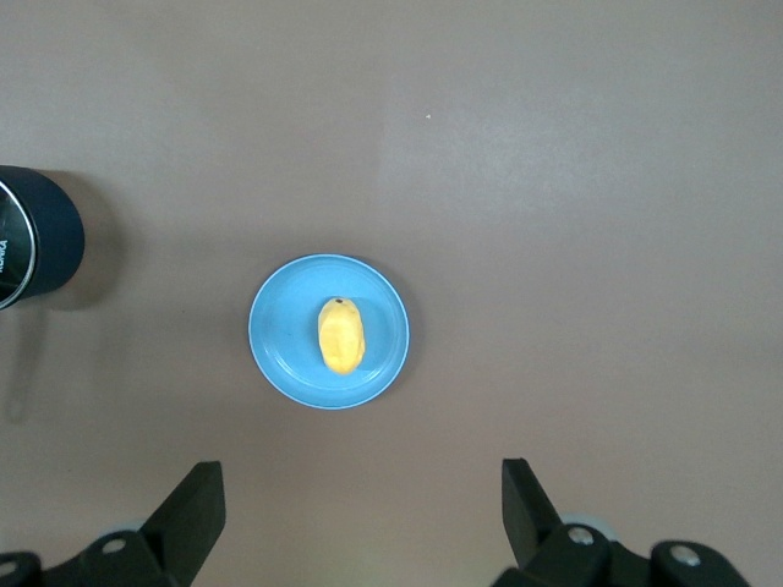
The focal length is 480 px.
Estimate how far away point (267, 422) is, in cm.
63.0
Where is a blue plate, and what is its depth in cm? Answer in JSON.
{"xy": [289, 302], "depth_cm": 58.8}
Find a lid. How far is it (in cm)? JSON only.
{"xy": [17, 241], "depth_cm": 50.5}
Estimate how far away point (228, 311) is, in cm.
60.2
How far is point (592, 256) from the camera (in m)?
0.569
